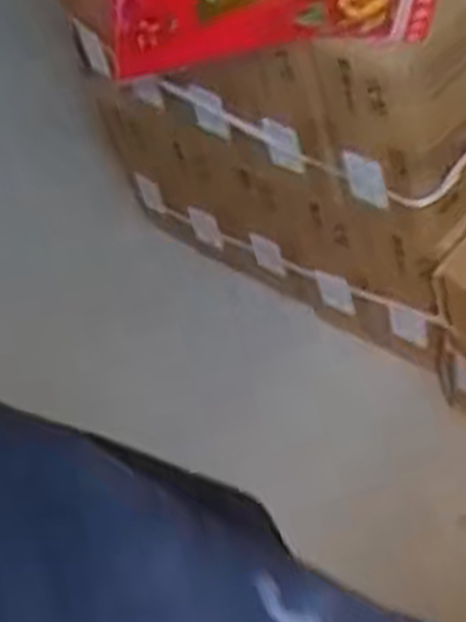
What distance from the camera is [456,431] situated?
157.6 cm

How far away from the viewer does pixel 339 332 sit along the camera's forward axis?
169.2cm

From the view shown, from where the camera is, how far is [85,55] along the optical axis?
1666 millimetres

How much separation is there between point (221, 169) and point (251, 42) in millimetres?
283

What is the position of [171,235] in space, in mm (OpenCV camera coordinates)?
(-101, -125, 1852)

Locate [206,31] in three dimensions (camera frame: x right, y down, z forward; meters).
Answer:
(-0.031, -0.335, 1.331)

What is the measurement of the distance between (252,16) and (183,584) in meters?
1.195

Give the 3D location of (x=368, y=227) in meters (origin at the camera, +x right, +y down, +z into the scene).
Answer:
(0.179, -0.111, 1.468)

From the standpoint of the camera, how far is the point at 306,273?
5.393ft

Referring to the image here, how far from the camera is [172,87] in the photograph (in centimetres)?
149.9

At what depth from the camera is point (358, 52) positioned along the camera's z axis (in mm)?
1210

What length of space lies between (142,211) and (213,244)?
14.9 cm

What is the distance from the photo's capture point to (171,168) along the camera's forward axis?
1.701 metres

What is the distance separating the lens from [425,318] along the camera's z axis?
5.049 feet

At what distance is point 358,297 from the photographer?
62.97 inches

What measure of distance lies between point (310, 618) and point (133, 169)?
1.590 meters
